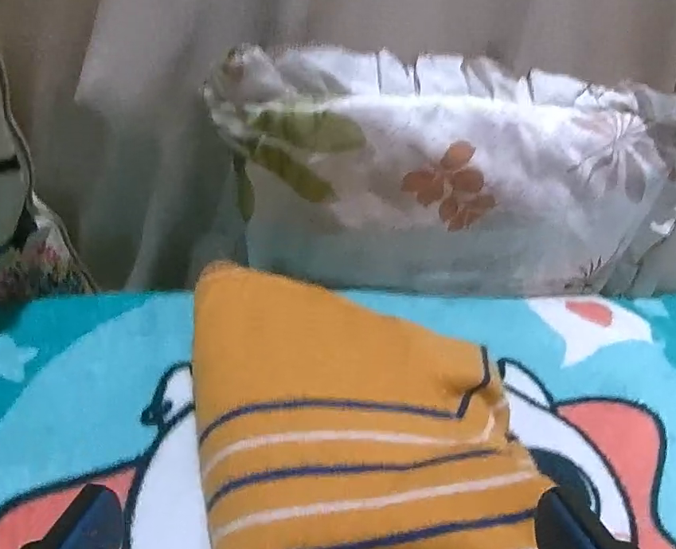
what is distance of the surface at x=526, y=155 to the camera
Round it. Spell it out.
Thirty-eight centimetres

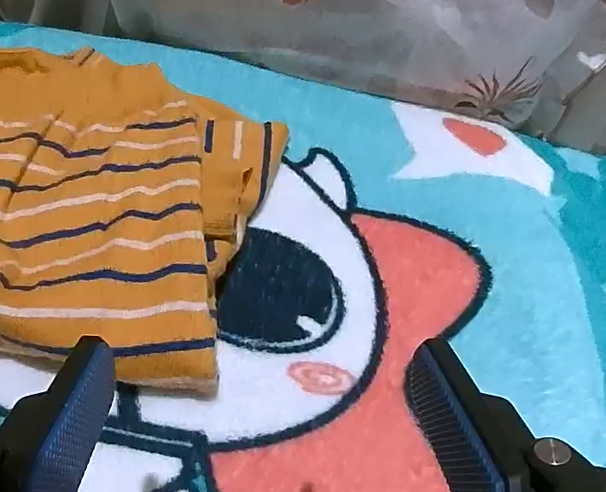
what is distance of the surface at x=76, y=170 to the camera
Round it. Spell it out.
Thirty-one centimetres

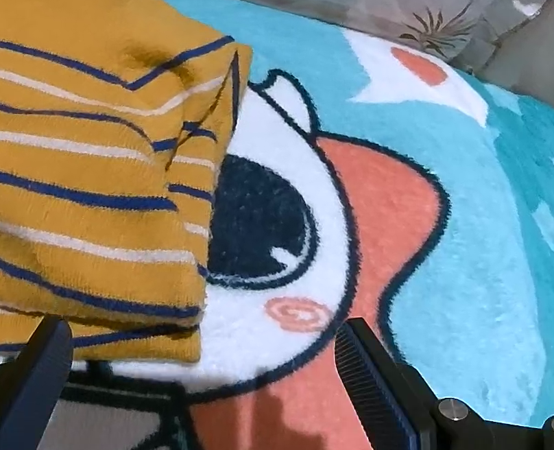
what is distance of the surface at x=92, y=354 to the camera
Round it. Spell it out.
Eighteen centimetres

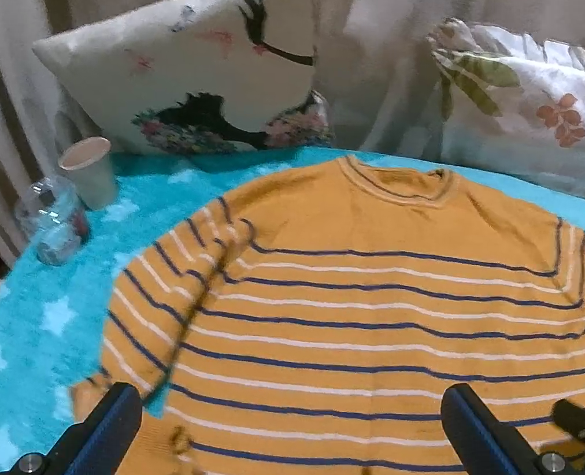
what is distance of the surface at x=167, y=344 to the camera
Round it. Spell it out.
Twenty-seven centimetres

